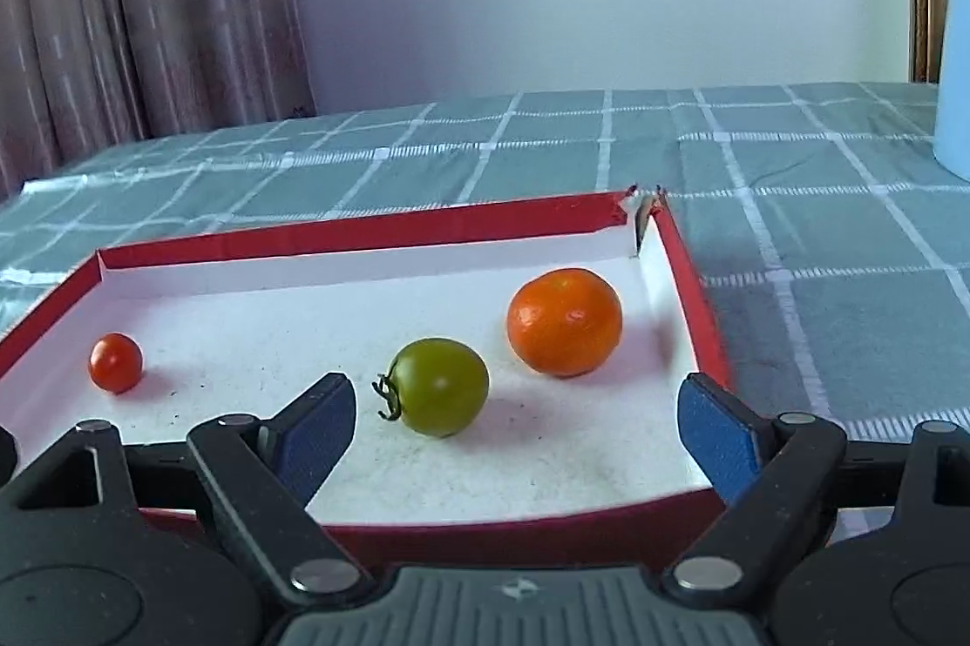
**Sweeping your eyes across this photo in one direction, from which side, right or left, should you start so that the red tomato @ <115, 361> is seen before the green tomato @ <435, 385>?**
left

**Starting at the green tomato @ <435, 385> in the picture, which direction, left or right, leads horizontally to the red tomato @ <115, 361>?**
left

